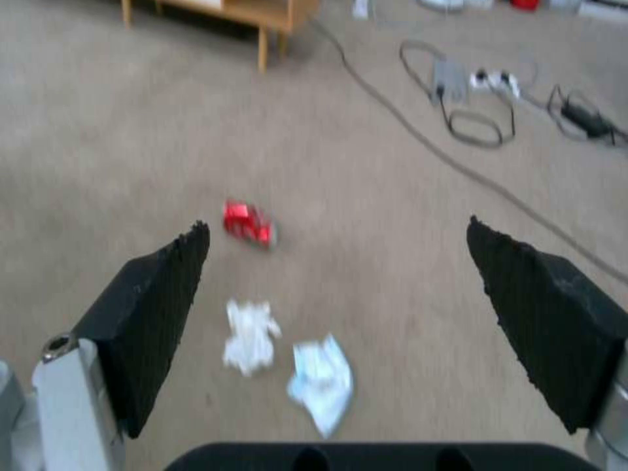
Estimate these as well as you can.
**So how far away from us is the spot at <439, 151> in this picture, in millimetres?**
about 1066 mm

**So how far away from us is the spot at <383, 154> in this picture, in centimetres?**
about 103 cm

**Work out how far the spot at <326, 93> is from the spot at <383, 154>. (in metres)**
about 0.35 m

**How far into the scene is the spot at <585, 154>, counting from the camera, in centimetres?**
about 114 cm

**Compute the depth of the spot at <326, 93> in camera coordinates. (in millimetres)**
about 1236 mm

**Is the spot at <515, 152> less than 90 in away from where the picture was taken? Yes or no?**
yes

